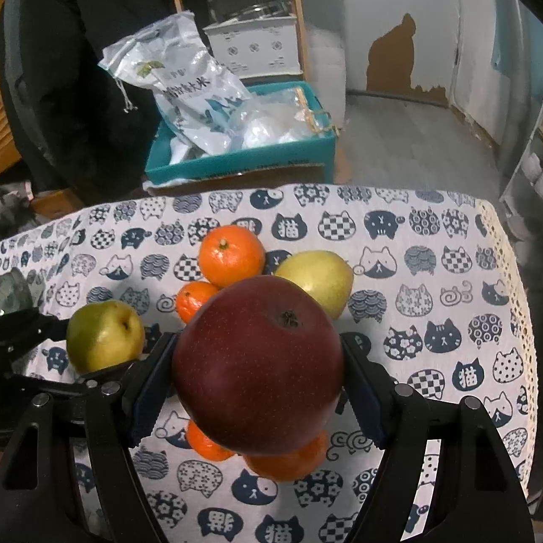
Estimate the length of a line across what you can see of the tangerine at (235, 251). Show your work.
True size: about 6.2 cm
Endpoints: (199, 265), (260, 242)
Size in the image = sqrt((260 - 199)^2 + (265 - 242)^2) = 65 px
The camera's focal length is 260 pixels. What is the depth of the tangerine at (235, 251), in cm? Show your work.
Depth = focal length * true size / size in the image = 260 * 6.2 / 65 = 24.8 cm
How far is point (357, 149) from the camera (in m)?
0.910
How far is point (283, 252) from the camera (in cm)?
27.8
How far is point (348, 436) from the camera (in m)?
0.181
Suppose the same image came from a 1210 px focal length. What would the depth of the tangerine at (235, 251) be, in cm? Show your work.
Depth = focal length * true size / size in the image = 1210 * 6.2 / 65 = 115.4 cm
